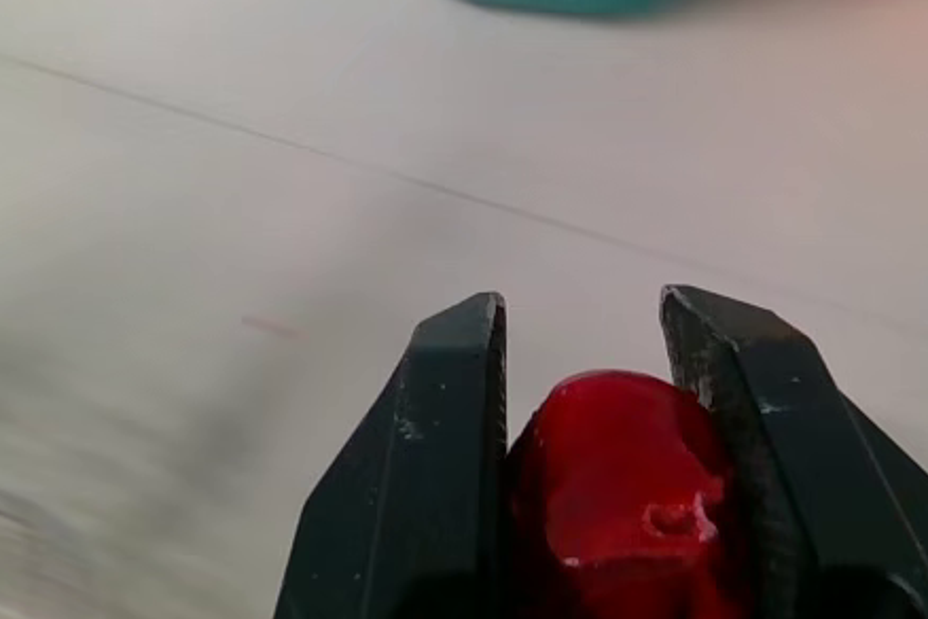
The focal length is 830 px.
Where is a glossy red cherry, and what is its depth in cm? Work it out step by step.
Pixel: (628, 537)
Endpoints: (509, 571), (746, 557)
Apparent size = sqrt((746 - 509)^2 + (571 - 557)^2) = 237 px
Actual size: about 1.8 cm
Depth = focal length * actual size / apparent size = 830 * 1.8 / 237 = 6.3 cm
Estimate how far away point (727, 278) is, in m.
0.287
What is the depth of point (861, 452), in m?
0.062
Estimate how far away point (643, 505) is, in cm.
6.5
